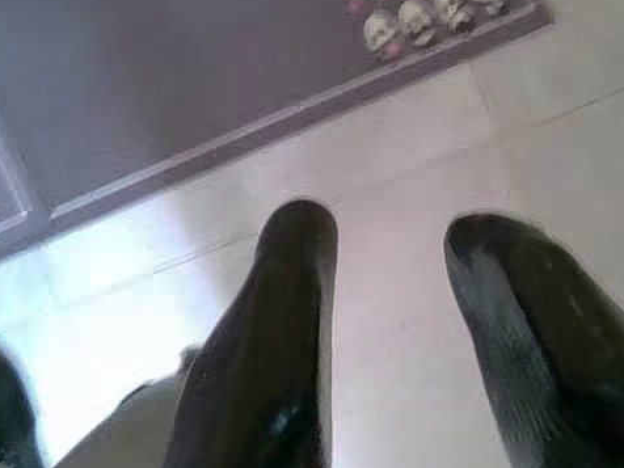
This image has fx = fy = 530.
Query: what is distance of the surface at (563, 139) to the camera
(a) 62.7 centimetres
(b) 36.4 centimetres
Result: a
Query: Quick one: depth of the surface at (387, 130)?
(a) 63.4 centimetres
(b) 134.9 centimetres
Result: a
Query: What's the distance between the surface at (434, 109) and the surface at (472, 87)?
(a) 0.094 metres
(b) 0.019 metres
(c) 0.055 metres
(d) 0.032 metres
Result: c
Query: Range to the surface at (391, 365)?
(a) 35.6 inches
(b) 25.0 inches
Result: b
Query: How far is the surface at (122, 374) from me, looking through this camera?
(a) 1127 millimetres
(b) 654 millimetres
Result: b
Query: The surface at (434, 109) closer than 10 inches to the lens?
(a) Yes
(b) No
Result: b
